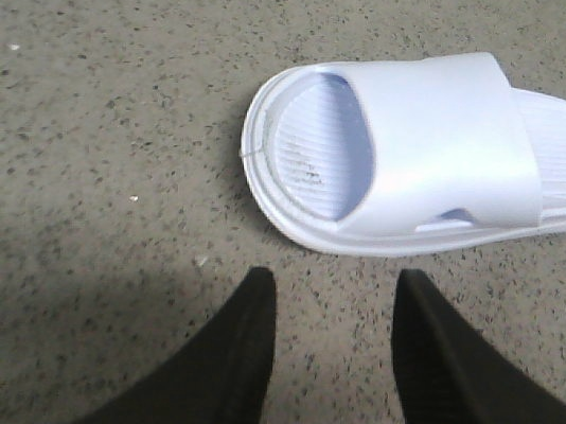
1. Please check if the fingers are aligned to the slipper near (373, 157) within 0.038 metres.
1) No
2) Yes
2
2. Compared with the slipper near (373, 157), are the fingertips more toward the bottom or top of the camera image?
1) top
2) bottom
2
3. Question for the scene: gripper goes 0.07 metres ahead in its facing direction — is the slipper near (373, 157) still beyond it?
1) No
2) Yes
2
